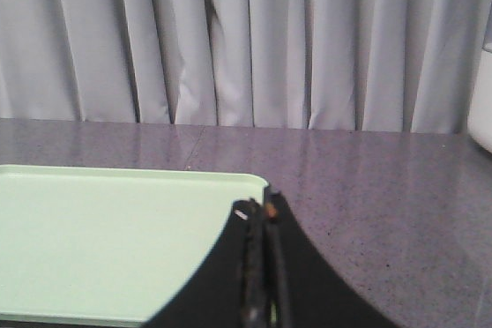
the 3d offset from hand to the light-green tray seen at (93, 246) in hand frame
left 6.2in, down 7.8in and forward 9.9in
